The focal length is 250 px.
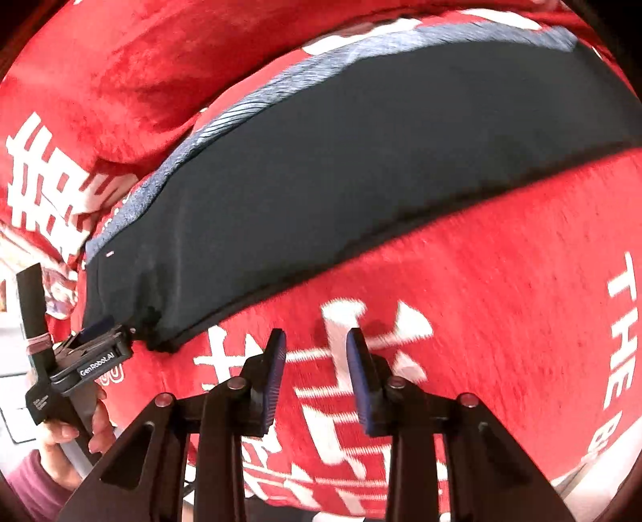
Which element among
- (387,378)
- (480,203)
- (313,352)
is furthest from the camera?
(313,352)

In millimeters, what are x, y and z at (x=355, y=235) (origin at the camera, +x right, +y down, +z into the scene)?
(21, -20, 128)

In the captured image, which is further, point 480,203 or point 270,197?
point 270,197

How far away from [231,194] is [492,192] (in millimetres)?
177

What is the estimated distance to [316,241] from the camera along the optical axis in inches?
5.44

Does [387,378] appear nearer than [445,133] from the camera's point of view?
Yes

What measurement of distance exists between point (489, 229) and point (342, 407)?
0.129 meters

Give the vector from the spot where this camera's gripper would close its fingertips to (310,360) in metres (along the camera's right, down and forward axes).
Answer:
(-0.004, 0.015, 0.011)

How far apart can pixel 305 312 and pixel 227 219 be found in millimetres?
94

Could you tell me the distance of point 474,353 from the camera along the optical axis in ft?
0.338

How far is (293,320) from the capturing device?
0.478ft

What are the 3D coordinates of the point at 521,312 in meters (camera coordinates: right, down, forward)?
(0.107, 0.020, 0.093)

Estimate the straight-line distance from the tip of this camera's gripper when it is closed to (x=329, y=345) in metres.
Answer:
0.010

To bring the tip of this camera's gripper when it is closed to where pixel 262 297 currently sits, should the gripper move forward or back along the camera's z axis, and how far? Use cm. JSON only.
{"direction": "forward", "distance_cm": 2.4}

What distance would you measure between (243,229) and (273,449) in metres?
0.165

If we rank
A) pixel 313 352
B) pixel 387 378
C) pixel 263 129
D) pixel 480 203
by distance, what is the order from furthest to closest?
pixel 263 129 → pixel 313 352 → pixel 480 203 → pixel 387 378

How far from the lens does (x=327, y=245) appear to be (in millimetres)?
135

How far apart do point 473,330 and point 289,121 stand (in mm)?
180

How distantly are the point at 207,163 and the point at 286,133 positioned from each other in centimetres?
8.1

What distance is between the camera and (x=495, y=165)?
0.096 m

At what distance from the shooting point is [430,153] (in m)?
0.113

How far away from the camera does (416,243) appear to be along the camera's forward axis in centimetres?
11.9

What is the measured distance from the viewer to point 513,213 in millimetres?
98

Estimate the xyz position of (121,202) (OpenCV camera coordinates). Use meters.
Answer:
(-0.349, -0.128, 0.328)

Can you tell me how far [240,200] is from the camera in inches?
6.73

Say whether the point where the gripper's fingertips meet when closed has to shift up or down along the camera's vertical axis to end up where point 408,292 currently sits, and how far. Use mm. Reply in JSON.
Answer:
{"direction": "up", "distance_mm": 27}

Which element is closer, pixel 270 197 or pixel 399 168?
pixel 399 168
